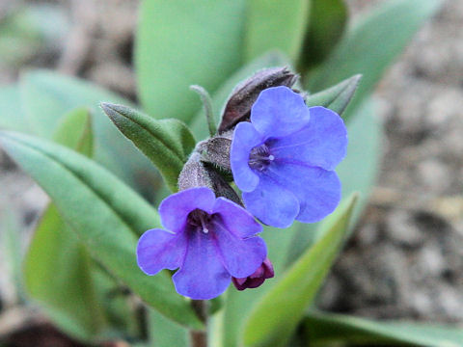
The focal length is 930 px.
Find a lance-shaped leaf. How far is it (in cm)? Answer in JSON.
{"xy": [65, 253], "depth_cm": 14.6}
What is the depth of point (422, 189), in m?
0.179
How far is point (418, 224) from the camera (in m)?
0.173
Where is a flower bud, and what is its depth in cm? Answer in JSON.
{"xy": [252, 93], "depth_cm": 11.5}
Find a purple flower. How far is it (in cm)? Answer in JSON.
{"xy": [288, 158], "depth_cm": 10.8}
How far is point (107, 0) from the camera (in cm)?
21.8
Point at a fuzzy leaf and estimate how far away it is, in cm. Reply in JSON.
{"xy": [75, 94], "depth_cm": 17.1}
